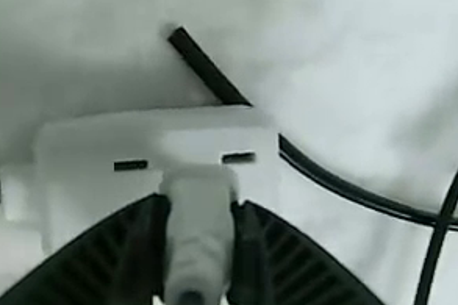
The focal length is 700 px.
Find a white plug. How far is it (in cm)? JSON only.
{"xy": [196, 255], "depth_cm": 12.1}
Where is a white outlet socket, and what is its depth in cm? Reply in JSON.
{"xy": [124, 150], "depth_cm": 15.2}
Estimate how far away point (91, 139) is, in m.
0.150
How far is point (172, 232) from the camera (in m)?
0.126
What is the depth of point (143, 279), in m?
0.120
